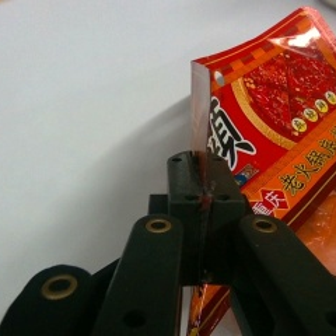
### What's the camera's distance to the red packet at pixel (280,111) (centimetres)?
I'd estimate 15.3 cm.

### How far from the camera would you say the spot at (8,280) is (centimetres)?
I'd estimate 14.0 cm.

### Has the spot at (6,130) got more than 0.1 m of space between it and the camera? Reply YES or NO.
YES

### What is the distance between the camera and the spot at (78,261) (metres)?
Estimated at 0.146 m.

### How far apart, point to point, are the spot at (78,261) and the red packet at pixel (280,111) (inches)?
Somewhere around 4.9 in.

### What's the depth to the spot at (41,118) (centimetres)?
19.3 cm, roughly.

